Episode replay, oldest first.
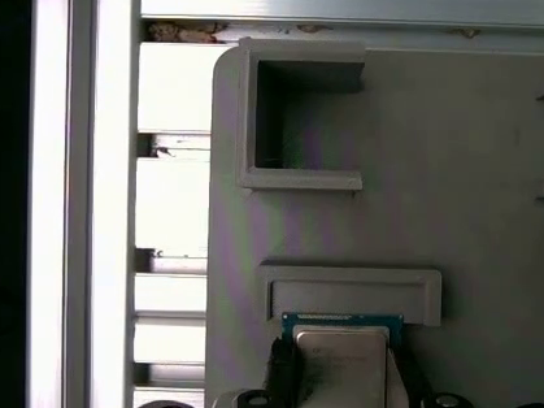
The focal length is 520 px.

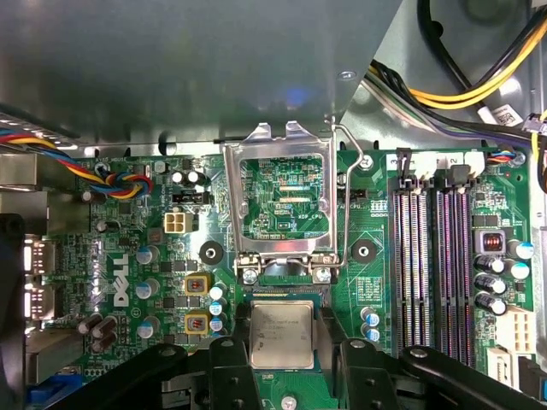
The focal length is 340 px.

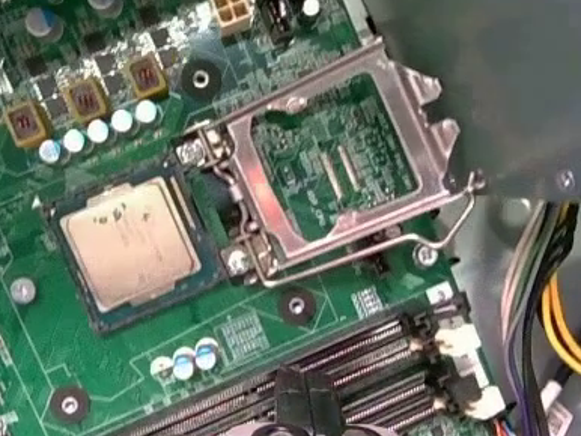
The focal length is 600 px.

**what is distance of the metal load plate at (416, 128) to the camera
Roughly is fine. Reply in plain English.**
Around 0.16 metres.

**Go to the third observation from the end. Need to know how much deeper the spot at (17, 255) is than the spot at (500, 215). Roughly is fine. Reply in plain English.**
That's about 0.89 metres.

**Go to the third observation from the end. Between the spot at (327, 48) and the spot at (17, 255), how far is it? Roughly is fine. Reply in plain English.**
Roughly 1.07 metres.

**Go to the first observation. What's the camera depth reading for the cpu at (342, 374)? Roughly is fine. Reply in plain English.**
0.16 metres.

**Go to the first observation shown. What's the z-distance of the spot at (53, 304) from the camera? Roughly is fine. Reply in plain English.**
The depth is 0.19 metres.

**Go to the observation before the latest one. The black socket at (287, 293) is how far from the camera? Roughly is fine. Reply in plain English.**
Roughly 0.16 metres from the viewpoint.

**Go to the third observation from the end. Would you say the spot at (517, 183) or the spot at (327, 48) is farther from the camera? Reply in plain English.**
The spot at (517, 183) is the farther one.

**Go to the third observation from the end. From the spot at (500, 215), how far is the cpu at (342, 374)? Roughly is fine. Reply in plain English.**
Around 0.07 metres.

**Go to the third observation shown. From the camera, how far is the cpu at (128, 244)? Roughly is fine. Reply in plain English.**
I'd estimate 0.17 metres.

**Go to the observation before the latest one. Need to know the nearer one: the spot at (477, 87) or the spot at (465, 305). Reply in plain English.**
The spot at (477, 87).

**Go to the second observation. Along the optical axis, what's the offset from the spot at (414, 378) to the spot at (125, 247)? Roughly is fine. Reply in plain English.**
by 0.08 metres

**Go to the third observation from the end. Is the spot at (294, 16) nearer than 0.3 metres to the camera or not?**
yes

